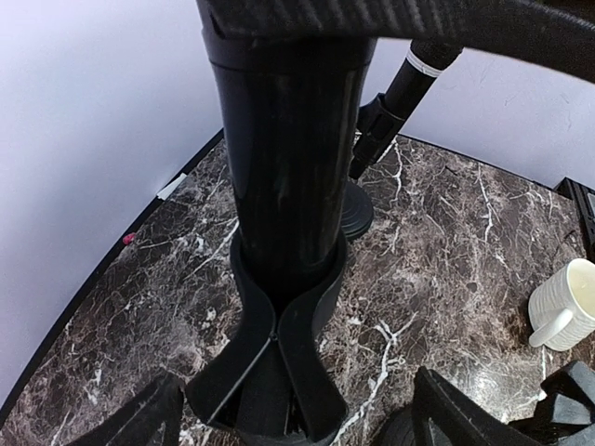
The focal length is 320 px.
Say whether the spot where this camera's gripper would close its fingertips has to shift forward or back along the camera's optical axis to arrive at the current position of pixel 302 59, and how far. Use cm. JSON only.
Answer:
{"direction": "back", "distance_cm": 3.8}

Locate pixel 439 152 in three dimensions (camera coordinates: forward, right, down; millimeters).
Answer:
(546, 281, -134)

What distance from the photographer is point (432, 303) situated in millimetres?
356

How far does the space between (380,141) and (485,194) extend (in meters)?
0.289

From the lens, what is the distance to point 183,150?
1.721ft

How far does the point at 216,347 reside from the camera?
1.068ft

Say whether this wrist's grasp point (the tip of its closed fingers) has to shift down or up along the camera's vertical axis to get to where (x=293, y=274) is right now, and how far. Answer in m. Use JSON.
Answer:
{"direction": "up", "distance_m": 0.036}

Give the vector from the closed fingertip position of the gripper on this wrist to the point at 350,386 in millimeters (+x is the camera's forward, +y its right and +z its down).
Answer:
(205, 60, 114)

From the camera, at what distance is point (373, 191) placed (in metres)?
0.478

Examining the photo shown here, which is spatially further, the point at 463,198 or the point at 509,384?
the point at 463,198

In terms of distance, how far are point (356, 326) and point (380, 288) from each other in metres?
0.060

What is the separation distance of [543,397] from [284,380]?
1.268 ft

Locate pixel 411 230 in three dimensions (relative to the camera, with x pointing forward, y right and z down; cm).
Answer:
(42.8, 17.1, 1.0)

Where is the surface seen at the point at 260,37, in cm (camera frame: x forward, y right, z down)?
(4.8, -0.5, -3.2)

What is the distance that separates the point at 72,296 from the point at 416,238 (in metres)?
0.490

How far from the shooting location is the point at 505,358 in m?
0.301

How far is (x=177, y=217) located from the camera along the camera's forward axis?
1.461 ft

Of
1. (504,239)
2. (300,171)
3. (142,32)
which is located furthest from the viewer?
(504,239)

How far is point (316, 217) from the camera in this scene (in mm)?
93

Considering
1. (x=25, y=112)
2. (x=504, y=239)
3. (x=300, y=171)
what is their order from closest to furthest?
(x=300, y=171)
(x=25, y=112)
(x=504, y=239)

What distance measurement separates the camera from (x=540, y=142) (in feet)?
1.649

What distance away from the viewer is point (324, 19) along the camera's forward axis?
0.129 feet

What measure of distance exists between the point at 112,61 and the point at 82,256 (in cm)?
26.1

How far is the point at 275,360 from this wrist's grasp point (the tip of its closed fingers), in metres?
0.013

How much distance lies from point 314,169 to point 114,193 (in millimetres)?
416

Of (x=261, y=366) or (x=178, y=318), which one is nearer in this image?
(x=261, y=366)

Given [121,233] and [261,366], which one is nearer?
[261,366]
